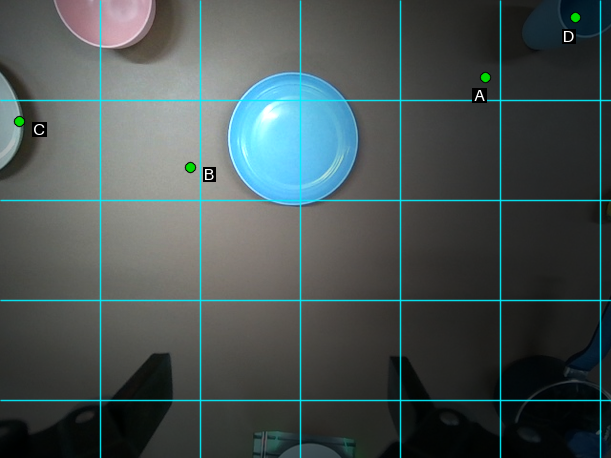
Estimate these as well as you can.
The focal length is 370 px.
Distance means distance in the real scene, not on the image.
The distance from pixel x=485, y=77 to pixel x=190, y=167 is 482 mm.
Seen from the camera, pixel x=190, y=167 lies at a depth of 599 mm.
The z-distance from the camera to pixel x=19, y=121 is 563 mm.
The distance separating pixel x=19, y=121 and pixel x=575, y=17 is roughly 835 mm.
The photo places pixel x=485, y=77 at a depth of 560 mm.
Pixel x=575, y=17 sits 520 mm from the camera.
